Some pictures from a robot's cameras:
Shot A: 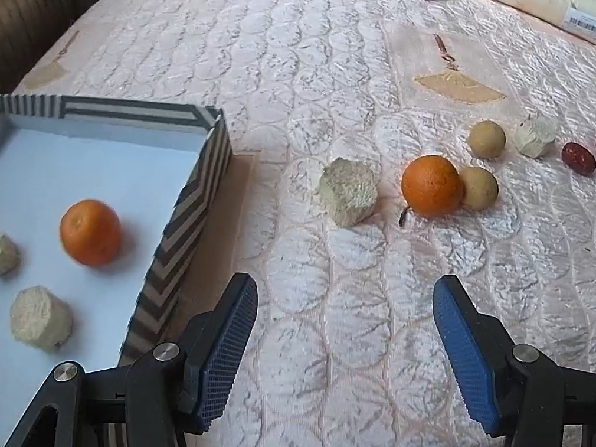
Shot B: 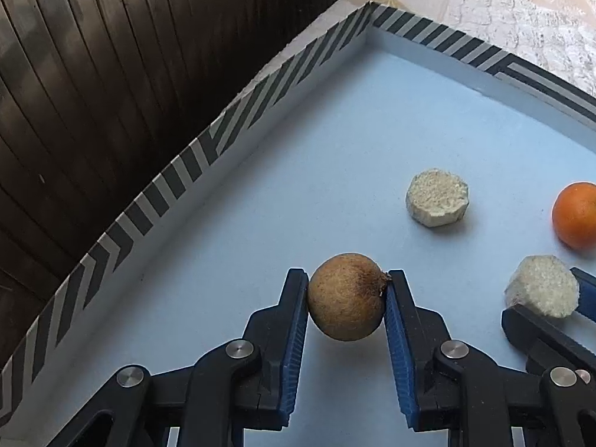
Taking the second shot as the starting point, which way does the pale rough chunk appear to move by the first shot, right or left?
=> left
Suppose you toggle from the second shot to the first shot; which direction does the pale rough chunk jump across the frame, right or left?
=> left
